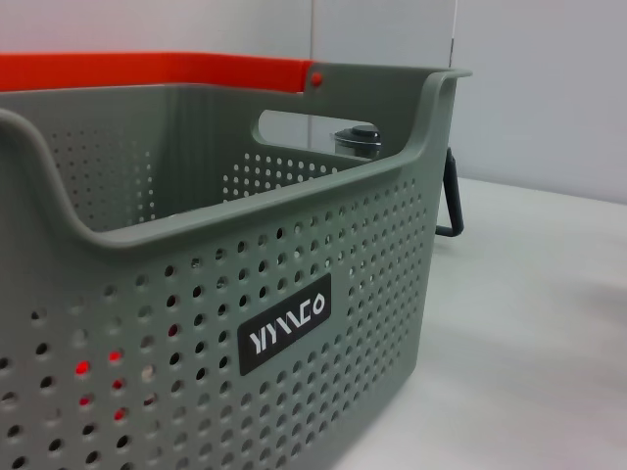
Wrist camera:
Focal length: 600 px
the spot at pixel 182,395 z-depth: 19.7 centimetres
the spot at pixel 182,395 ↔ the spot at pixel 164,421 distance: 1.0 centimetres
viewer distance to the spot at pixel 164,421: 19.3 centimetres
